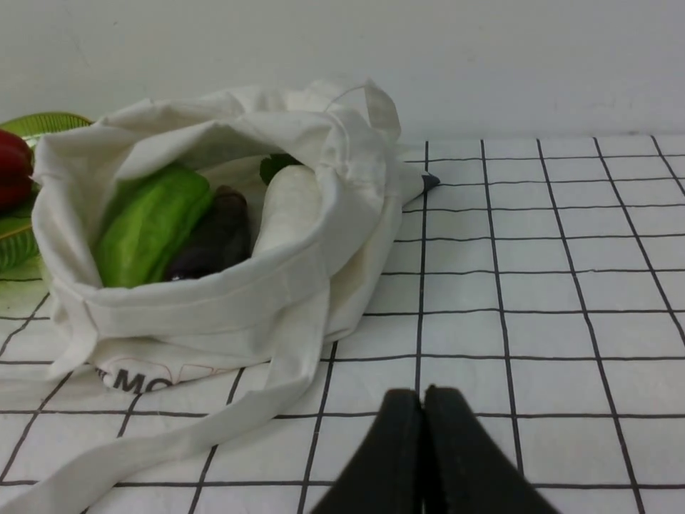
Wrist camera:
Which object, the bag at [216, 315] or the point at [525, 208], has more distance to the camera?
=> The point at [525, 208], it's more distant.
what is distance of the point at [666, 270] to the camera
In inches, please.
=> 15.4 inches, roughly.
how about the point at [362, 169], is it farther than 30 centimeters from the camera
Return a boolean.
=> True
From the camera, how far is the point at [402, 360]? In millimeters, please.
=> I'd estimate 355 millimeters.
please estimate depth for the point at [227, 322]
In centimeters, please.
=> I'd estimate 32.9 centimeters.
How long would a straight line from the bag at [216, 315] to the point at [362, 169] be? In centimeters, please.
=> It comes to 12.7 centimeters.
